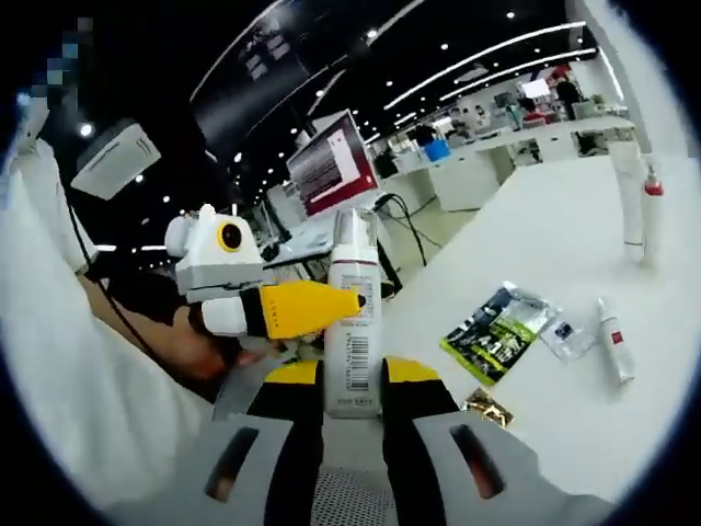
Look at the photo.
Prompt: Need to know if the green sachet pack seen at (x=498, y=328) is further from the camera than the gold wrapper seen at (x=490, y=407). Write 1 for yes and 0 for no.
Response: 1

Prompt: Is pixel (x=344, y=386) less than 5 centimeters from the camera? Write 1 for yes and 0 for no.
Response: 0

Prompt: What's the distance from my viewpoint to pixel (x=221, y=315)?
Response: about 11.9 centimeters

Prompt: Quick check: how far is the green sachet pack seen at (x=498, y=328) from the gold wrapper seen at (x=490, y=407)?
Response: about 12.0 centimeters

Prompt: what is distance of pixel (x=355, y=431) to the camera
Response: about 23.3 centimeters

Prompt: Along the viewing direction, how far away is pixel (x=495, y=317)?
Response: about 28.3 centimeters

